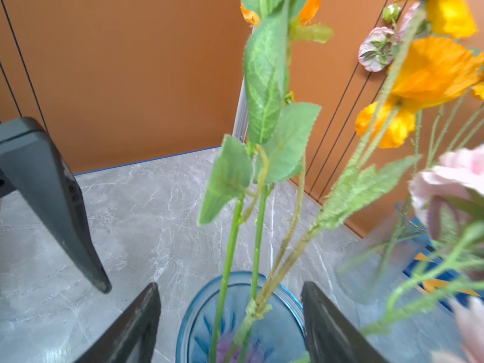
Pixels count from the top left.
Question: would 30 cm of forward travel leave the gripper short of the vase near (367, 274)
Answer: no

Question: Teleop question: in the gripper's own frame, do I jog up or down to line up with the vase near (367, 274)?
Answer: down

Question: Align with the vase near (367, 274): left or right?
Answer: right

